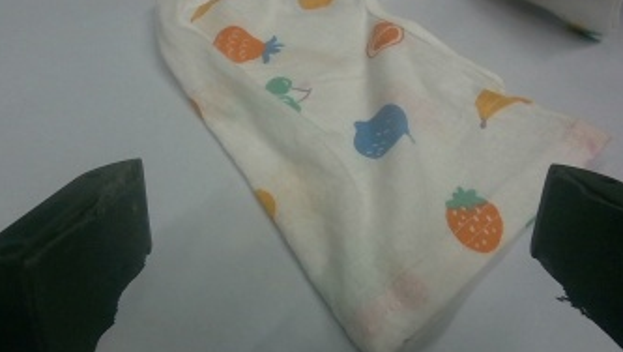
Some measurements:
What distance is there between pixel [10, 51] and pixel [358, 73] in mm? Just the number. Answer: 189
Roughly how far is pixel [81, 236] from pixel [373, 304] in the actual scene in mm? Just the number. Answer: 103
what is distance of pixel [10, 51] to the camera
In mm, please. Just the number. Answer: 213
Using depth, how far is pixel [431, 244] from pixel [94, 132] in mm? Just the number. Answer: 156
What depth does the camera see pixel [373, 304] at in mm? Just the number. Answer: 142
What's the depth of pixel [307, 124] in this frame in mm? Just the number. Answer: 185
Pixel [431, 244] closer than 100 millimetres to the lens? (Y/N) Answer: N
